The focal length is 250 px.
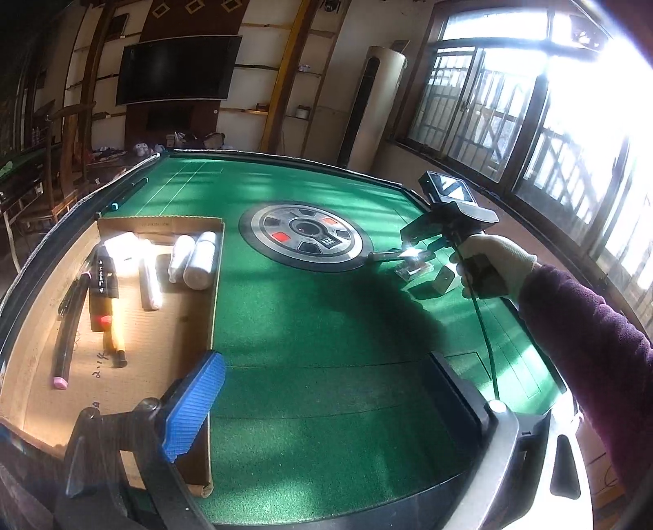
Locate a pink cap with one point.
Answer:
[61, 383]

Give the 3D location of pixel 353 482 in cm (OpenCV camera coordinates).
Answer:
(2.4, 15.3, 14.4)

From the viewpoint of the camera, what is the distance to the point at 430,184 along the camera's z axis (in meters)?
0.33

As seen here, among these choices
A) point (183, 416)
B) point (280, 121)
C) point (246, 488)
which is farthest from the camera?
point (280, 121)

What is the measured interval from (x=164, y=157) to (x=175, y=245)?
0.54m

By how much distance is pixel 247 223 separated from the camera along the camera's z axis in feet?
1.28

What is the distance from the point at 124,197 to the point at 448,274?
23.36 inches

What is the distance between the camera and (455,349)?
0.937 feet

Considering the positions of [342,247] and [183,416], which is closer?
[183,416]

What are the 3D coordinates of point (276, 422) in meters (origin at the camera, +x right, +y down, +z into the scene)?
(-0.036, 0.110, 0.172)

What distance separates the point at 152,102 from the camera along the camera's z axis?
1.54 meters

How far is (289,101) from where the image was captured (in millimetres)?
1889

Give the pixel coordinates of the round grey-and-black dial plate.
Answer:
[304,236]

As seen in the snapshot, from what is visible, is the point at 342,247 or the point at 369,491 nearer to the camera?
the point at 369,491

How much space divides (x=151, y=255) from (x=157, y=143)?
8.432 ft

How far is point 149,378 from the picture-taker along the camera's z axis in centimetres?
15.8

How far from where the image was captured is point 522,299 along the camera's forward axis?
212mm

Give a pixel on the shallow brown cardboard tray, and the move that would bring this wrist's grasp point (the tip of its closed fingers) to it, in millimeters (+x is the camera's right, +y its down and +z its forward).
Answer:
(186, 321), offset (-131, 4, 83)

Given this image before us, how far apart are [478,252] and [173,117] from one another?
2.72 metres

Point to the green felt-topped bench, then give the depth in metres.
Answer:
(309,326), 0.260 metres

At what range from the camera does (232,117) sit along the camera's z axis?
196.4 cm
